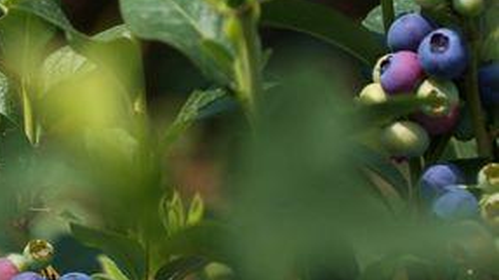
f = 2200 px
In camera coordinates, the blurred green leaf at x=322, y=26 has a depth of 24.1 inches.
